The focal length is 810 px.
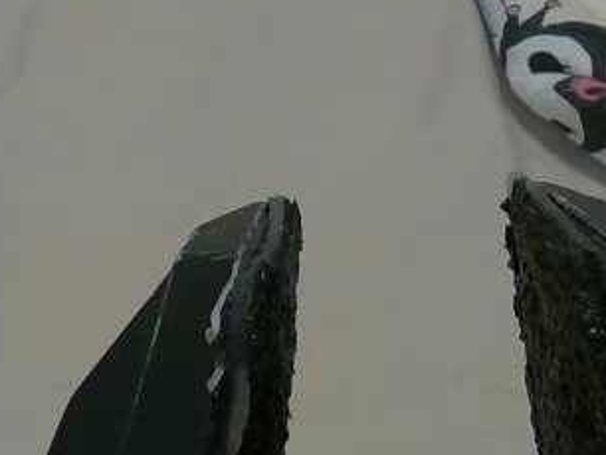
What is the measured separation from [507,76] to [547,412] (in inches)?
16.78

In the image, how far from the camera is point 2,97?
531 millimetres

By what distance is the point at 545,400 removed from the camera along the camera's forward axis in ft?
0.314

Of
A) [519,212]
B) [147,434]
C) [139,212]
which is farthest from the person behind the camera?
[139,212]

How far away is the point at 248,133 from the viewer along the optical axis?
1.645ft

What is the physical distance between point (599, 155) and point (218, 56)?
0.840 feet

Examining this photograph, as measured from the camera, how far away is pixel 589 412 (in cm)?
7.7

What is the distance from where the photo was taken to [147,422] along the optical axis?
6.7cm

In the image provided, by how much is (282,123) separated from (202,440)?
0.448m

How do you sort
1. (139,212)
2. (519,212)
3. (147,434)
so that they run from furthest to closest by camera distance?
1. (139,212)
2. (519,212)
3. (147,434)

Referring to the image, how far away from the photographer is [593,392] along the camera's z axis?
0.076 metres

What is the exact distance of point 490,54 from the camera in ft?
1.752

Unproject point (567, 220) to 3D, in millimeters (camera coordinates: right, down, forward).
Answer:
(29, -1, 88)

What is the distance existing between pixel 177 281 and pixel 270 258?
0.011 metres

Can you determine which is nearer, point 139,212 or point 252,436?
point 252,436

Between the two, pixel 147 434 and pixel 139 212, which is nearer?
pixel 147 434

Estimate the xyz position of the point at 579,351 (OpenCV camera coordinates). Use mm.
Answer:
(26, 12, 79)

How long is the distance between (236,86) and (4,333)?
21.0 cm

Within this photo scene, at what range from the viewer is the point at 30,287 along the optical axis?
0.441 m

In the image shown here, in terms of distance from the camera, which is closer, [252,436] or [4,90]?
[252,436]

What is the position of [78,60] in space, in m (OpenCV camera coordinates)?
(-0.155, -0.115, 0.553)

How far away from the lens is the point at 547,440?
96 millimetres

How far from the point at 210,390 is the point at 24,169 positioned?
1.501 feet
